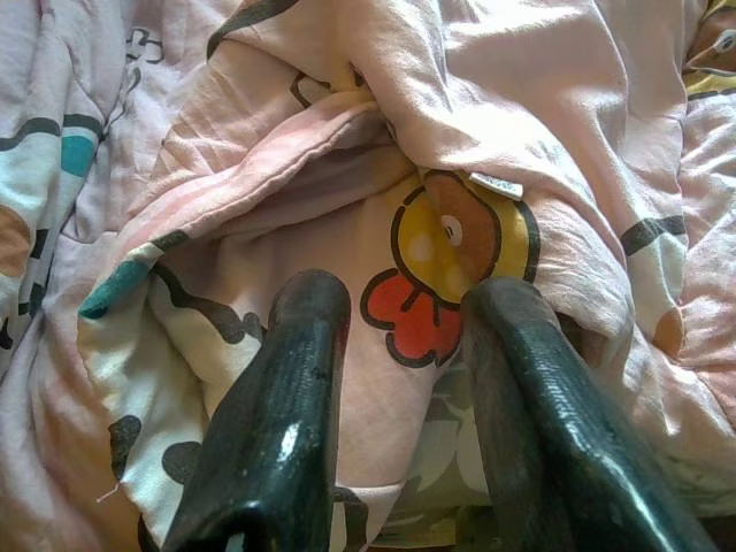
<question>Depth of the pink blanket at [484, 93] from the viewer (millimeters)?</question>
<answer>212 mm</answer>
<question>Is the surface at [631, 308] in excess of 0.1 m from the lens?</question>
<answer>Yep</answer>
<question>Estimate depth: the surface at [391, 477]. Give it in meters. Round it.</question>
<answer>0.19 m</answer>
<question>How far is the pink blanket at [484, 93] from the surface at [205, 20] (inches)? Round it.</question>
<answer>9 in</answer>
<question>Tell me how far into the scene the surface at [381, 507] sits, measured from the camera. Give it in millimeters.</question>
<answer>196 mm</answer>
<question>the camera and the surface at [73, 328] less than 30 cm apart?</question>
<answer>Yep</answer>
